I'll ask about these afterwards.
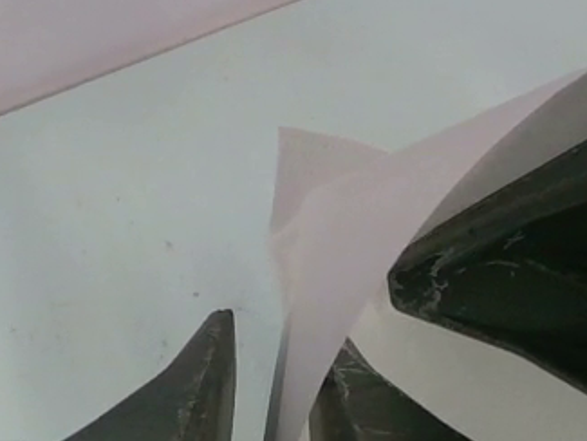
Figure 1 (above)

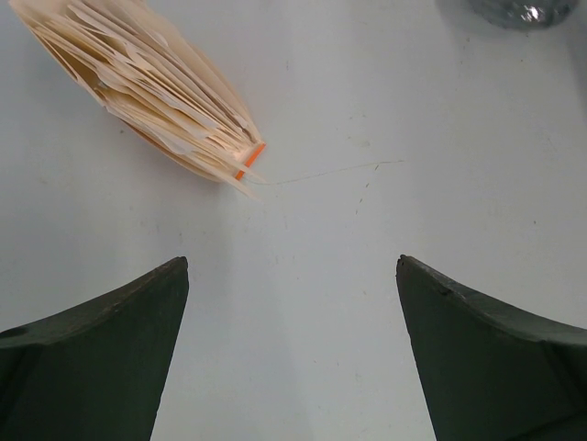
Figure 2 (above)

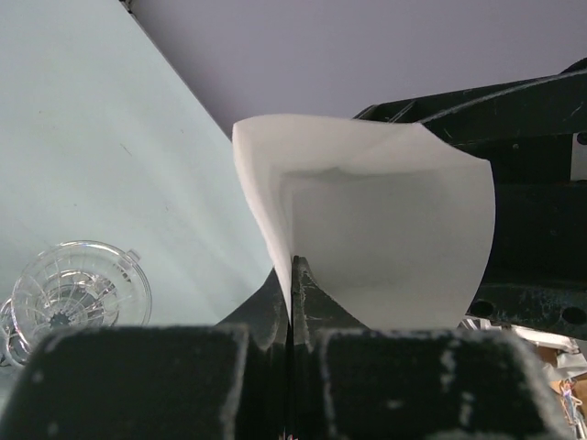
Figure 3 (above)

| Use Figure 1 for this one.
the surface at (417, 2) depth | 71.5 centimeters. |
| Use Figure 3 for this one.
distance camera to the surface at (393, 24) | 63.4 centimeters. |
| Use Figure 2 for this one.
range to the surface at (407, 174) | 33.5 centimeters. |
